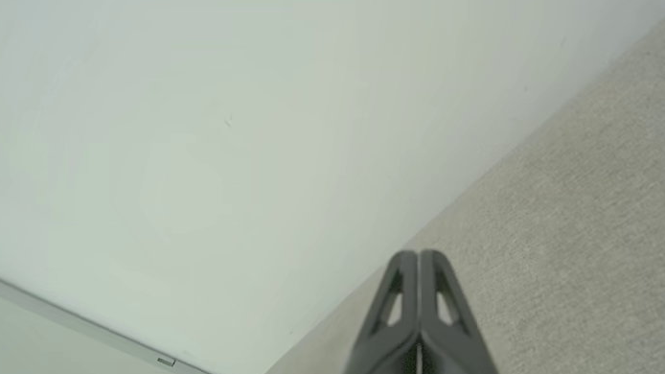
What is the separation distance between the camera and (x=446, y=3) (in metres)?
0.575

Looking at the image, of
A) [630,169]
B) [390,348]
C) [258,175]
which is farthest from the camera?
[258,175]

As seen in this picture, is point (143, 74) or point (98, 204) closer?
point (143, 74)

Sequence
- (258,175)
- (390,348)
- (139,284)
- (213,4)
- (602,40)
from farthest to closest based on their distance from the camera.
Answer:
(139,284)
(258,175)
(213,4)
(602,40)
(390,348)

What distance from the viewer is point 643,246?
0.726ft

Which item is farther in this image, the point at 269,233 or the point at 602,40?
the point at 269,233

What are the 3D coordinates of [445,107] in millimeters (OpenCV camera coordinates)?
(155, -110, 644)

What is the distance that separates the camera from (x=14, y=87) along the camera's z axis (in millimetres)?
791

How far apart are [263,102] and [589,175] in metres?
0.500

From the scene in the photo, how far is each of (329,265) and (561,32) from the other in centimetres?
53.0

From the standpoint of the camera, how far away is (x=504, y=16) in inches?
22.27

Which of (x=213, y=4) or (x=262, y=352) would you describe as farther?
(x=262, y=352)

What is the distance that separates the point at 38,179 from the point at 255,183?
0.388 m

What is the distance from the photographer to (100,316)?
1080 millimetres

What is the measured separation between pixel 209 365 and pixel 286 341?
236mm

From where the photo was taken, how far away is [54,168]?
86.7 cm

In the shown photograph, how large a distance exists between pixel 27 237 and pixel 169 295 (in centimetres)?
27.8

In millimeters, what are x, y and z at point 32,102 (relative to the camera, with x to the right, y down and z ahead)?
(-450, -126, 800)

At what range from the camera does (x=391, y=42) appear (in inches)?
24.27

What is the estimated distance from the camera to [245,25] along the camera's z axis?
653mm

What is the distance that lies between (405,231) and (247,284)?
34.1cm

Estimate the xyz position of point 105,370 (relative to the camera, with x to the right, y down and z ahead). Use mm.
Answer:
(-501, 409, 1089)

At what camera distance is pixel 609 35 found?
54.3 cm
